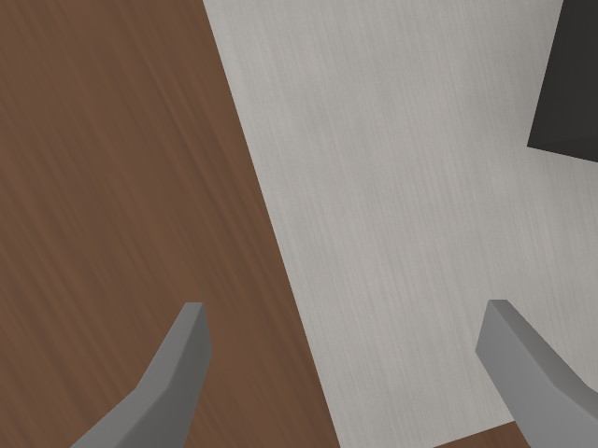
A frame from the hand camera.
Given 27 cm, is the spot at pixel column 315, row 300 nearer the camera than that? Yes
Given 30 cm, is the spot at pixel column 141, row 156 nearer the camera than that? Yes
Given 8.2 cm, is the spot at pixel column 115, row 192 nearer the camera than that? No
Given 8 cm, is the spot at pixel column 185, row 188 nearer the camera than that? No
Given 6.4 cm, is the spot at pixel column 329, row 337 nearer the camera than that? No
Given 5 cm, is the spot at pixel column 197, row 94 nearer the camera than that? No
